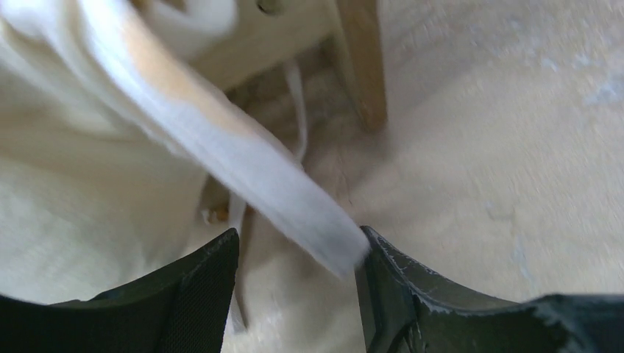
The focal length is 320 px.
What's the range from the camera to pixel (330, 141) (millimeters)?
186 millimeters
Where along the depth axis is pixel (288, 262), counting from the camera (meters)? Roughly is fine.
0.18 meters
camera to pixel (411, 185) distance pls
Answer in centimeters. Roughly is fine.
17 centimeters
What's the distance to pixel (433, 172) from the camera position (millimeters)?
168 millimeters
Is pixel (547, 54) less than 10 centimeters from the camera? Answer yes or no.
No
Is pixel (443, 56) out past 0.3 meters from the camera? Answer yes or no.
No
